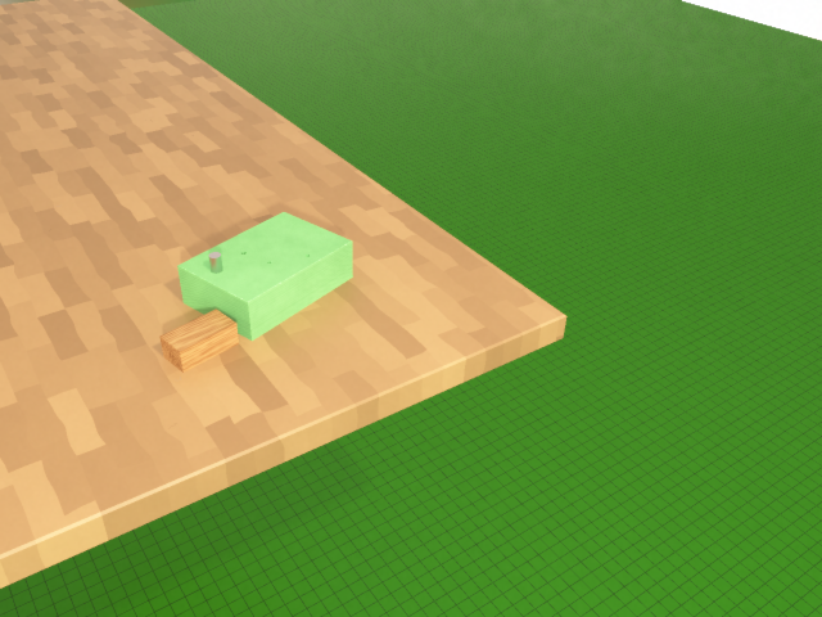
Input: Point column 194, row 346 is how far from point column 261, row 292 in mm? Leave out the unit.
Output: 75
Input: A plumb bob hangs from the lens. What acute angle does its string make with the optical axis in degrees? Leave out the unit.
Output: 55
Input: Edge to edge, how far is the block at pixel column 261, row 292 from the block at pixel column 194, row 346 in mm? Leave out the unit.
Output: 7
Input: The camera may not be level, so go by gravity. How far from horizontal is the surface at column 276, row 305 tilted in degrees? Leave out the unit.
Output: 90
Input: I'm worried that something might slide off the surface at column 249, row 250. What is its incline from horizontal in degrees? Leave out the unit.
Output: 1
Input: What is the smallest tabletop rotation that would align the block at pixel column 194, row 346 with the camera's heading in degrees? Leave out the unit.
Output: 42
